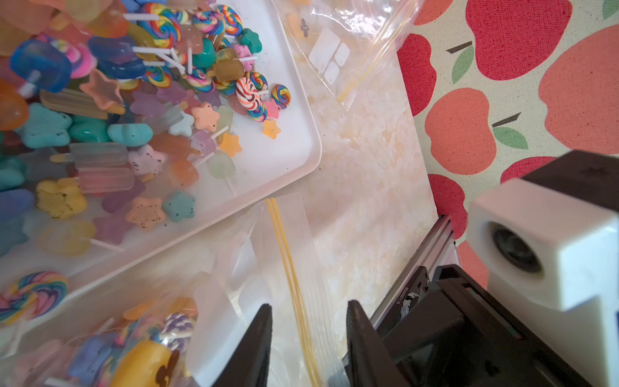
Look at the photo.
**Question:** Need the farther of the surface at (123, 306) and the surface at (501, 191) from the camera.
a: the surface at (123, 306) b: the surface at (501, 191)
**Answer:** a: the surface at (123, 306)

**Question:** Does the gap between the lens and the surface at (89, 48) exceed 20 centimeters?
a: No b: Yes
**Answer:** a: No

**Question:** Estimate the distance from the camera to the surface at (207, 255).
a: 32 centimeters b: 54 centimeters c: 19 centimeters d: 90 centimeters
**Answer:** c: 19 centimeters

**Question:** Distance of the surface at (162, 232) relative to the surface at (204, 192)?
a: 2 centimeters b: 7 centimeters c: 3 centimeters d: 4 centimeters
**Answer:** d: 4 centimeters

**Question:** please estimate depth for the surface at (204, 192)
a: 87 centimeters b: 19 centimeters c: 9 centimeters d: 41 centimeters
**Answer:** b: 19 centimeters

